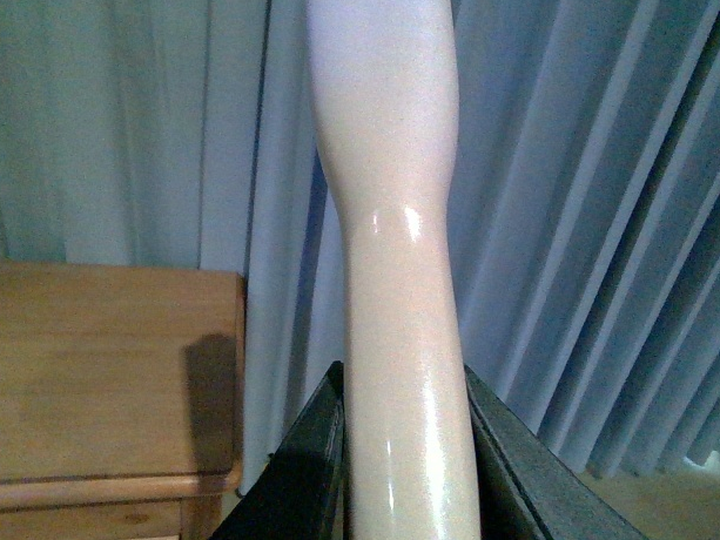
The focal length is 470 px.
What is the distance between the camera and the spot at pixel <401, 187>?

9.5 cm

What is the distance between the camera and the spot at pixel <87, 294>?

63.5 cm

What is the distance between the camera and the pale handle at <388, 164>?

9.6 cm

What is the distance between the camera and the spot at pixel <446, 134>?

10.3 cm

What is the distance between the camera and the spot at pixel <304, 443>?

7.2 cm

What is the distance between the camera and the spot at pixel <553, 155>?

76.7 cm

